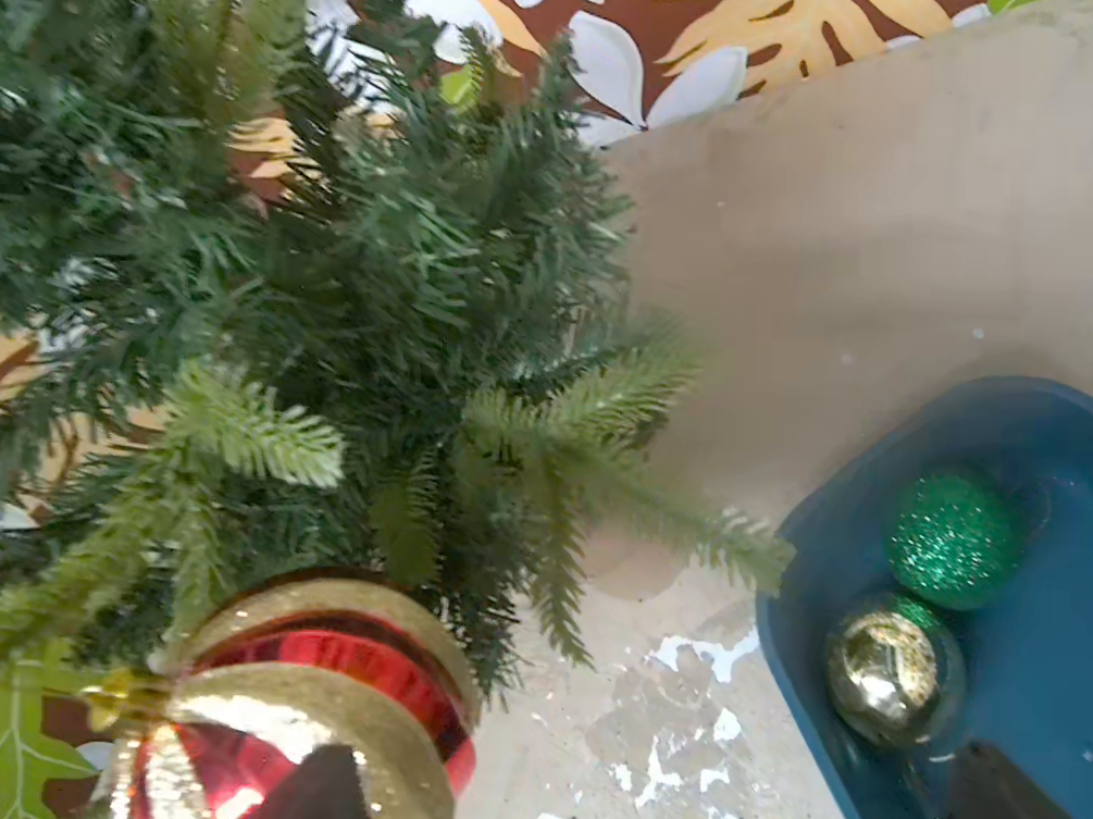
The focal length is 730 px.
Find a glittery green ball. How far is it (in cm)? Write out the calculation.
Pixel: (952, 529)
Edges: (911, 591), (992, 489)
Size in the image = sqrt((992 - 911)^2 + (591 - 489)^2) = 130 px
Real size: about 5.2 cm
Distance from the camera = focal length * real size / size in the image = 730 * 5.2 / 130 = 29.2 cm
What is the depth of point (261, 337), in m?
0.190
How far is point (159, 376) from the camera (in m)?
0.225
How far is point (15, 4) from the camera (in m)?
0.152
